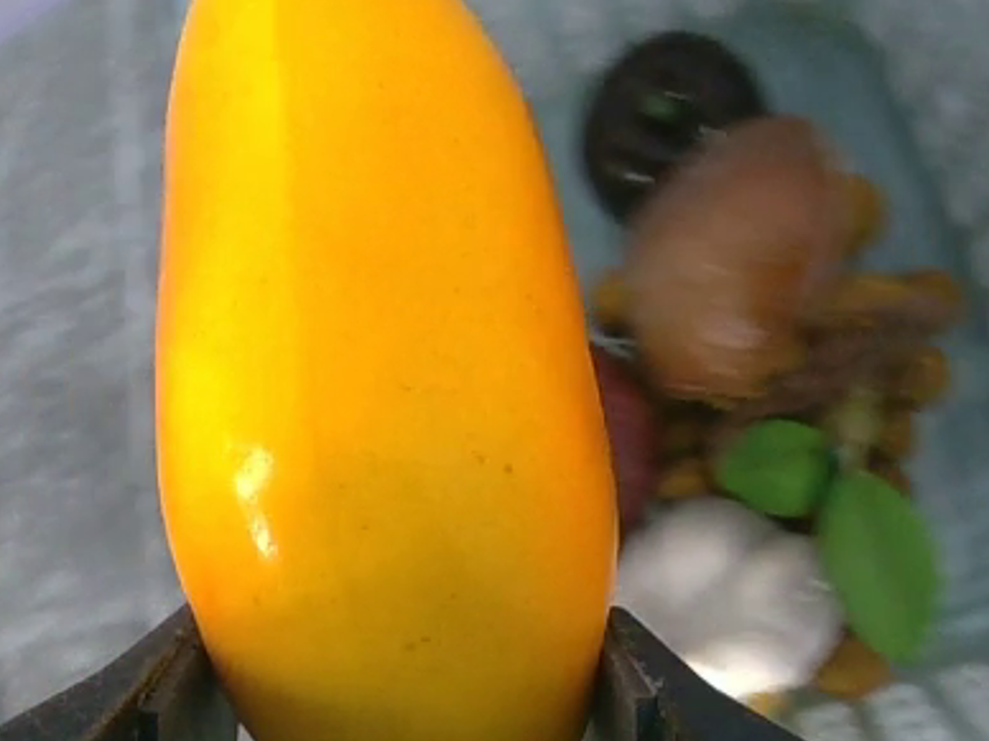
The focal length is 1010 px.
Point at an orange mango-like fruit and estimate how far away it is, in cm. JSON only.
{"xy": [378, 357], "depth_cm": 11.1}
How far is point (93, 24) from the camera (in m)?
0.455
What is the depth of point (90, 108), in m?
0.454
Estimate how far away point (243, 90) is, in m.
0.117
